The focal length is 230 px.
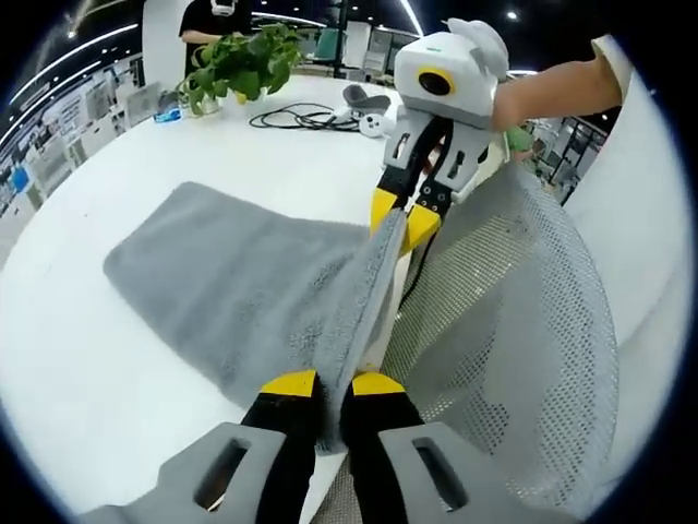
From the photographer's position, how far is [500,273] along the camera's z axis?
176 millimetres

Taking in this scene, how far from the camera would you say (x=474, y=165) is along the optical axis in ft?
0.44

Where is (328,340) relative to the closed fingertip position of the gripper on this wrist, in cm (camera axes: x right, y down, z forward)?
(-0.4, -1.2, -0.9)

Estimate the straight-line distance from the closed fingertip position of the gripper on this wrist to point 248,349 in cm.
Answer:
8.6

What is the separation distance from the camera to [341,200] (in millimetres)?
328

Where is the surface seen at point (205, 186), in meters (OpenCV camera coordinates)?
(-0.208, -0.120, 0.293)

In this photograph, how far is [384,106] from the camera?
0.58m

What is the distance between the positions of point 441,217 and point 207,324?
0.666 ft

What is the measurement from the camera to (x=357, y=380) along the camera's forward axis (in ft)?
0.28

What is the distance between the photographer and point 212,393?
0.15 metres

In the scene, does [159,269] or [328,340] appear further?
[159,269]

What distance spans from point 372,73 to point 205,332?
721.2 centimetres

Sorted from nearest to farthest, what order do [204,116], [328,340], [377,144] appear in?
[328,340] < [377,144] < [204,116]

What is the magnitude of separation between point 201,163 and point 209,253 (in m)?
0.28

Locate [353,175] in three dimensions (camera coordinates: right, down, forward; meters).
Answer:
(0.020, -0.155, 0.378)

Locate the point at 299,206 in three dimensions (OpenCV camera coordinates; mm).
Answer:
(-59, -80, 307)

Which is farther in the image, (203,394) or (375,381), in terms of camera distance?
(203,394)

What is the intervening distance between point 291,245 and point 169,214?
0.576 feet

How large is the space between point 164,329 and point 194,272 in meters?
0.06

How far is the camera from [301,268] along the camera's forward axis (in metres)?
0.23

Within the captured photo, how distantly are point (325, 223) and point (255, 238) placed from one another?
9.0 cm

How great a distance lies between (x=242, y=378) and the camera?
152 millimetres

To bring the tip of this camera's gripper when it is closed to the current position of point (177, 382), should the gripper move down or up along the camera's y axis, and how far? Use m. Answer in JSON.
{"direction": "down", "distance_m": 0.056}

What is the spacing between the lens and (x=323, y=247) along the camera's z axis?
25.8cm

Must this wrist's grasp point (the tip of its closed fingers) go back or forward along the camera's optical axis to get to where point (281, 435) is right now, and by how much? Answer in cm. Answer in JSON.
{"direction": "back", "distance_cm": 7.1}

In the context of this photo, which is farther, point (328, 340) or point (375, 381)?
point (328, 340)

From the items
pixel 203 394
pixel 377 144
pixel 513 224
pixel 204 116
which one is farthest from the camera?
pixel 204 116
